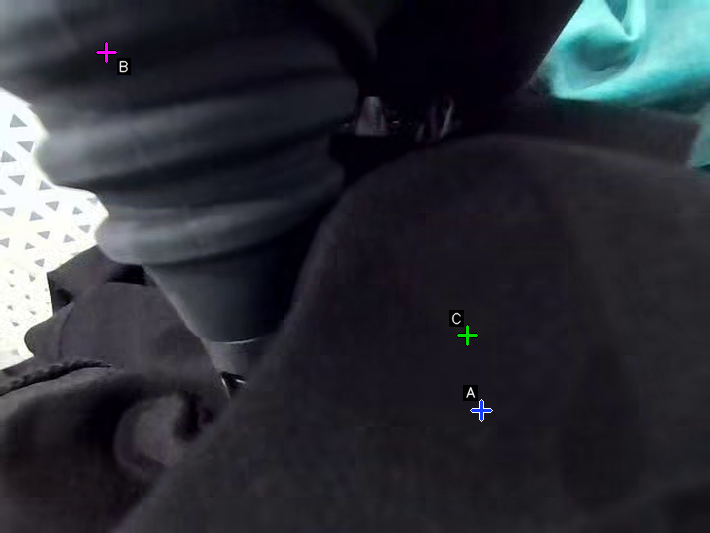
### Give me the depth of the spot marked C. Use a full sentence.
The photo places the spot marked C at a depth of 6 cm.

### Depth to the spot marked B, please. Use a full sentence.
The range from the camera to the spot marked B is 6 cm.

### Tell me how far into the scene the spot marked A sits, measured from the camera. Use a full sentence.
The distance from the camera to the spot marked A is 7 cm.

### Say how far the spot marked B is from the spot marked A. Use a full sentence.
Between the spot marked B and the spot marked A, the distance is 10 cm.

